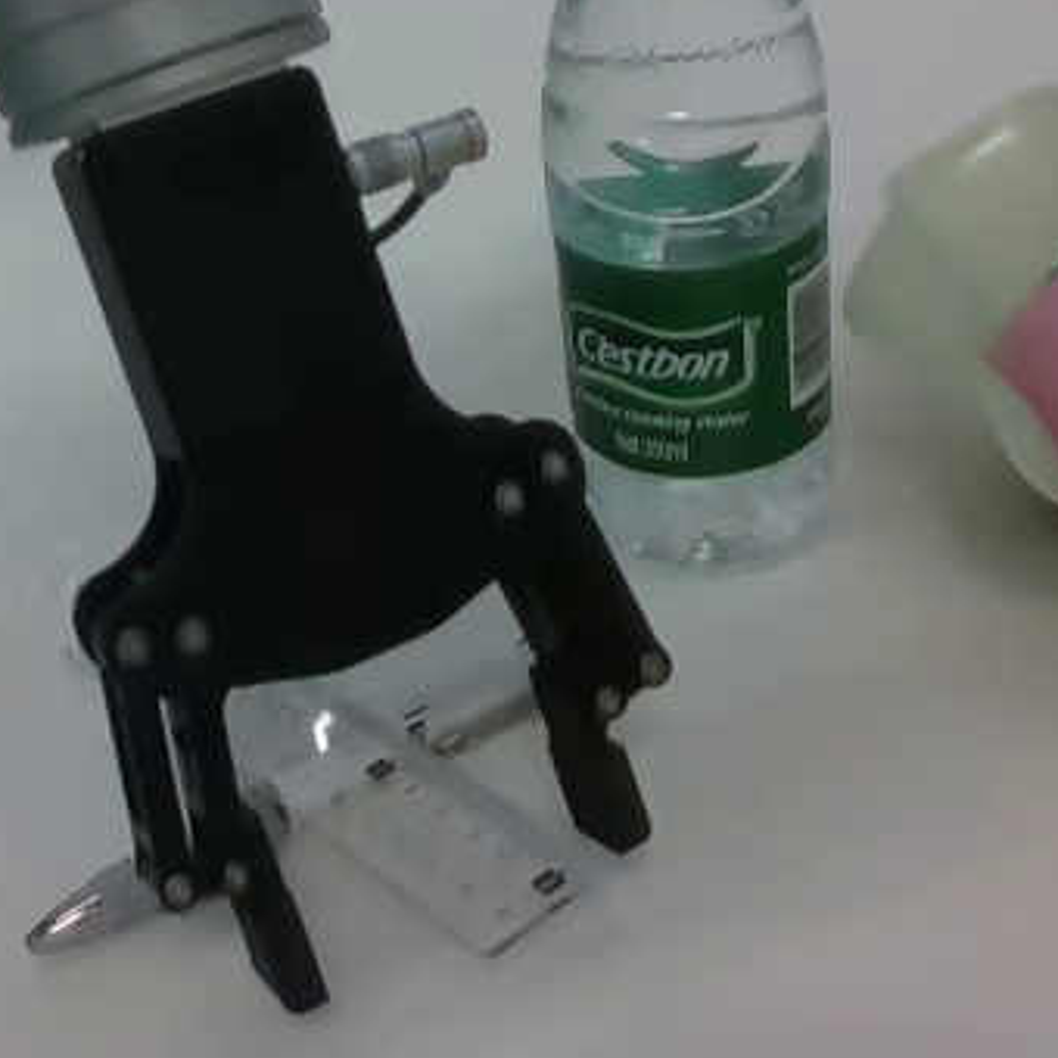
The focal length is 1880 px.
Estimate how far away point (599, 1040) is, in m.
0.33
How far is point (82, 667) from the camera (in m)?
0.44
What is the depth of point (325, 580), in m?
0.30
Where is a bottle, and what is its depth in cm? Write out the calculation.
Position in the image: (686, 94)
Endpoints: (546, 152), (829, 152)
Size in the image = 829 − 546 = 283 px
Physical size ≈ 5.8 cm
Distance = focal length × physical size ÷ size in the image = 1880 × 5.8 ÷ 283 = 38.5 cm
